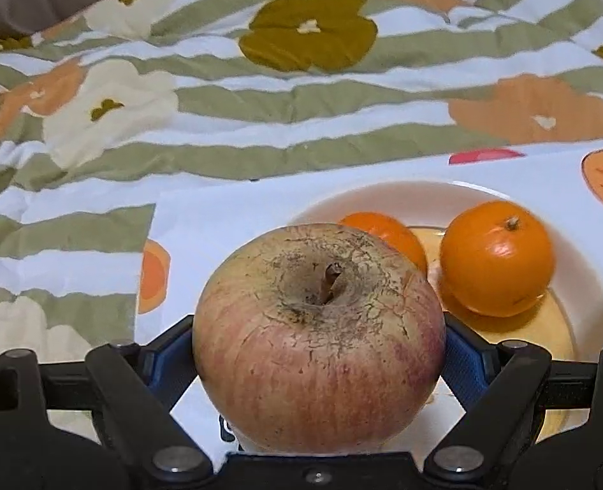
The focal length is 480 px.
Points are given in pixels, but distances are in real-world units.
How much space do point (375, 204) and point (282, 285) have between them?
16.7 cm

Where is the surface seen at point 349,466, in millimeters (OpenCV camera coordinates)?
(7, 32, 64)

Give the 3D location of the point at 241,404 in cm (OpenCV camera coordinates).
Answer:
(-1.5, 3.9, 11.0)

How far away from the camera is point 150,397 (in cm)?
8.2

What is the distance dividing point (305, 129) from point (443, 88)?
0.24 meters

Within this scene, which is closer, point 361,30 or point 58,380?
point 58,380

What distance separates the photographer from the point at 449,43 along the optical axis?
0.74 metres

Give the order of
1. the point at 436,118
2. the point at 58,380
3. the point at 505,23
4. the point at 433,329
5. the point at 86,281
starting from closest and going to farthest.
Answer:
the point at 58,380 → the point at 433,329 → the point at 86,281 → the point at 436,118 → the point at 505,23

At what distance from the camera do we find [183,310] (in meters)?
0.27

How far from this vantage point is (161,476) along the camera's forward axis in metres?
0.06

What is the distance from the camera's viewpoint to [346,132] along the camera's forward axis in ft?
2.20

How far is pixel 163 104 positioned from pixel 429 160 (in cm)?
51.6

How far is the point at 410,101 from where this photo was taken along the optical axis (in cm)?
69.4

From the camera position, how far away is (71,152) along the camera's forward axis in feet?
2.31

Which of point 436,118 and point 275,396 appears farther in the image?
point 436,118

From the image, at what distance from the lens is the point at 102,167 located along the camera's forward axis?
67.5 centimetres

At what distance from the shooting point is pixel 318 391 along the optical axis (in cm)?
10.4

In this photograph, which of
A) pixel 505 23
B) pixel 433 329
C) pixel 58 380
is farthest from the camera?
pixel 505 23

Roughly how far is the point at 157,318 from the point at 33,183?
0.56m

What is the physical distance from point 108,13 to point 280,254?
3.871 feet

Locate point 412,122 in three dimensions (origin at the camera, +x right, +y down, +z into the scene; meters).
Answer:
(0.158, -0.175, 0.651)

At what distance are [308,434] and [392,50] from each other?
76.9 centimetres

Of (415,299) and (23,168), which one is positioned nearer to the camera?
(415,299)
